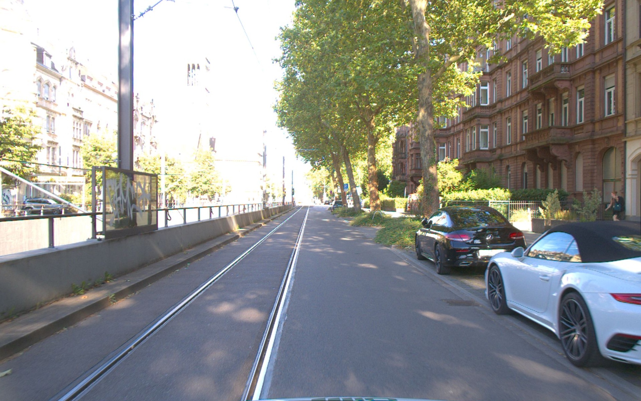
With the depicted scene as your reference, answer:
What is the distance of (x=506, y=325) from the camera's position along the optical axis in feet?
22.9

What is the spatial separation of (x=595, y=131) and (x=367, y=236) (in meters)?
16.1

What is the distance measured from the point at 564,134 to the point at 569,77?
131 inches

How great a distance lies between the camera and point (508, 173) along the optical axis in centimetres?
4508

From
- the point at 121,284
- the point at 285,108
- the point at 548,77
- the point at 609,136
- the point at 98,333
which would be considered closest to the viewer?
the point at 98,333

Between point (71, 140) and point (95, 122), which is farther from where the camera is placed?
point (95, 122)

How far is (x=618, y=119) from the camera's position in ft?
93.6

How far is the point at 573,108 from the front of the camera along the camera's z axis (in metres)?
33.1

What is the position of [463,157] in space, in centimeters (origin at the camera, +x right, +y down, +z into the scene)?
(1327, -365, 5208)

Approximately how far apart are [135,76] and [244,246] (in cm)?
834

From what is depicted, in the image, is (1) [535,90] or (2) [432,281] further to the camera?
(1) [535,90]

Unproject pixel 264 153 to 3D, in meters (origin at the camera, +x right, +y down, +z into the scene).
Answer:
(-4.81, -3.26, 42.47)

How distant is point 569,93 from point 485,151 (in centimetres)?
1509

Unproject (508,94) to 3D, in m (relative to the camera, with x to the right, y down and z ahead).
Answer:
(15.37, -8.20, 45.22)

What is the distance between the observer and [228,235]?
21.2 meters

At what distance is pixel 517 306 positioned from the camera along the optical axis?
283 inches

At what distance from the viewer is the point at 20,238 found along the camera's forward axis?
2112 cm

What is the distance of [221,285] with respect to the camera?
9.81 meters

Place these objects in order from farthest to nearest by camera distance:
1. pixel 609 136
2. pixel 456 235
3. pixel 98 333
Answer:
pixel 609 136 → pixel 456 235 → pixel 98 333

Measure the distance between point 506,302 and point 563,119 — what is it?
31.0 meters

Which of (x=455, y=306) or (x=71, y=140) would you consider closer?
(x=455, y=306)

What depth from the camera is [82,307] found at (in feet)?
23.0

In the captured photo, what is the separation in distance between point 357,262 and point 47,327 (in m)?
8.53
